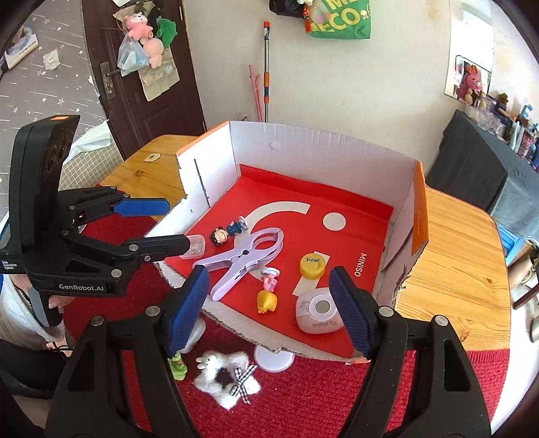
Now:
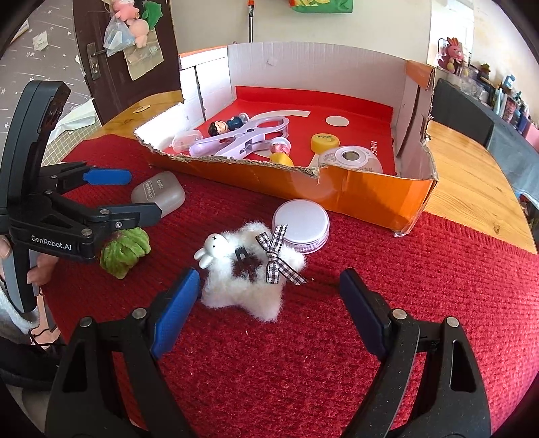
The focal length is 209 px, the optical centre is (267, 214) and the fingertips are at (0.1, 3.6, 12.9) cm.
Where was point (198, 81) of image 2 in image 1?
[200, 173]
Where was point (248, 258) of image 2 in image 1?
[226, 375]
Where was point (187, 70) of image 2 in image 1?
[187, 166]
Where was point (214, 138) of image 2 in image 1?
[213, 259]
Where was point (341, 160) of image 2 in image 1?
[312, 313]
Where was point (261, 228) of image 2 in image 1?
[242, 360]
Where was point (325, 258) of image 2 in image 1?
[287, 377]
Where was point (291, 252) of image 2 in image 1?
[252, 382]
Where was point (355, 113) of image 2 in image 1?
[355, 208]
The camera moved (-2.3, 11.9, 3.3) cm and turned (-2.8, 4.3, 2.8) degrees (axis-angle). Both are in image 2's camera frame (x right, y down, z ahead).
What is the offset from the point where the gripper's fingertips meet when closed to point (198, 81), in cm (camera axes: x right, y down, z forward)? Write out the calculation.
Match in image 1: (200, 173)
Lens distortion: too large to triangulate
Depth ≈ 23.8 cm
Right of the camera ≈ -9.6 cm
Down from the camera ≈ -18.7 cm
From the fingertips = (right, down, depth) - fingertips = (-9.6, -18.7, 23.8) - (0.1, 3.6, 12.9) = (-9.7, -22.3, 10.9) cm
Is that point where the fingertips would close? no
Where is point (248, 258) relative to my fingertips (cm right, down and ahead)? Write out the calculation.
Match in image 1: (226, 375)
Lens distortion: too large to triangulate
Depth ≈ 12.4 cm
Right of the camera = (x - centre x) · depth / focal length = (248 - 267) · 12.4 / 209 = -1.1 cm
Down from the camera = (y - centre y) · depth / focal length = (258 - 214) · 12.4 / 209 = 2.6 cm
From the fingertips = (right, down, depth) - fingertips = (-1.1, 2.6, 12.4) - (0.1, 3.6, 12.9) = (-1.2, -1.0, -0.5) cm
Is that point where the fingertips would close? maybe
